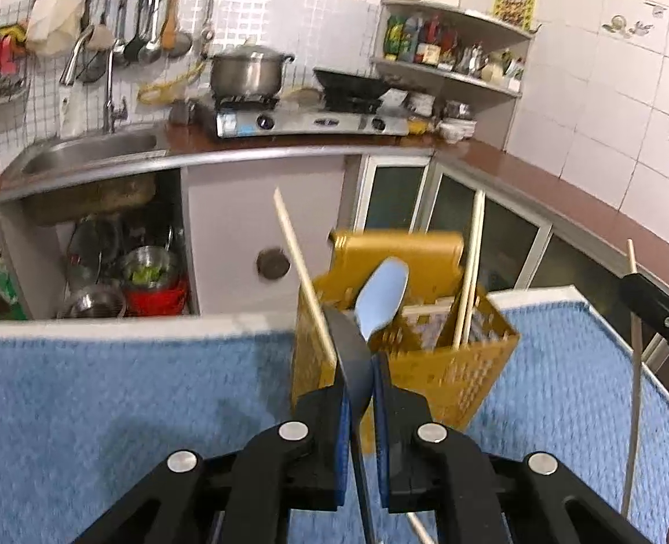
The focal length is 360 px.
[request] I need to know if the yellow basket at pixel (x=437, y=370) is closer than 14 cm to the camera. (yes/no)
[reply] no
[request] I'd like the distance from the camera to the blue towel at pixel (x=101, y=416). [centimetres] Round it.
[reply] Its depth is about 25 cm.
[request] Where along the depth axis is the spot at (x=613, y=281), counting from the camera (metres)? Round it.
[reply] 0.80 m from the camera.
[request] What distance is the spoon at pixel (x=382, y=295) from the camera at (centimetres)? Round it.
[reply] Around 26 cm.
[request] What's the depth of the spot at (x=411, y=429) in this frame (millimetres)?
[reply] It's 81 mm away.
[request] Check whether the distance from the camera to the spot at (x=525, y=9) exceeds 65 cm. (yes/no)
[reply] yes
